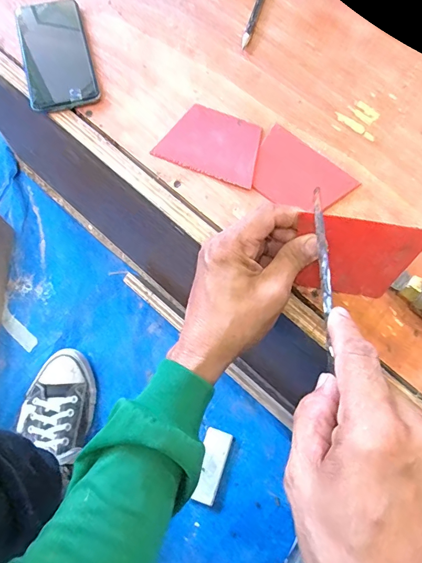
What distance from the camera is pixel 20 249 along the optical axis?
731 millimetres

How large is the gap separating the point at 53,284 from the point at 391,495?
642mm

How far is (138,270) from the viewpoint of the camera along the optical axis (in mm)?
741

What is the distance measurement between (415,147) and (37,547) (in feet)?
1.641

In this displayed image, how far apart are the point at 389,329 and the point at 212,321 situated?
0.171 m

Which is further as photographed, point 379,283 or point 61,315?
point 61,315

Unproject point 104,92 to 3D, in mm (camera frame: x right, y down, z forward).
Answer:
(-117, -208, 440)

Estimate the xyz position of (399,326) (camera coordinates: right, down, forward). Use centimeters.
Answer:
(17.3, 4.1, 37.0)

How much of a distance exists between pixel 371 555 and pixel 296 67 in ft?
1.535

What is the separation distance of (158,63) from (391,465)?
0.455 metres

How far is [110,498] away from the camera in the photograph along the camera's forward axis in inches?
11.66

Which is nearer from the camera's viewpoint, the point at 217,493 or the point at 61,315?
the point at 217,493

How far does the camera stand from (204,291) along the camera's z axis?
32.4 cm

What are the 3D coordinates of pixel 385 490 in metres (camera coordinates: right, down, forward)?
(0.075, 0.089, 0.174)

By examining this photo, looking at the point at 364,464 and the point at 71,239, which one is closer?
the point at 364,464

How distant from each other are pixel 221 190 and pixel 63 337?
1.378 ft

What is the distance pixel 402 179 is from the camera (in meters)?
0.419

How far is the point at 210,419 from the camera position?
0.660 m

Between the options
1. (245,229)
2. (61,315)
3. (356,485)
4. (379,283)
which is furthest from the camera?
(61,315)

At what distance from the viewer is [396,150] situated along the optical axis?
16.95 inches

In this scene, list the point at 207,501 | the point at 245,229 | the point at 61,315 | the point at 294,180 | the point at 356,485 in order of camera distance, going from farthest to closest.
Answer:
1. the point at 61,315
2. the point at 207,501
3. the point at 294,180
4. the point at 245,229
5. the point at 356,485

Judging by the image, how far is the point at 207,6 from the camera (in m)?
0.485

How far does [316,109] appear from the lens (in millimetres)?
444
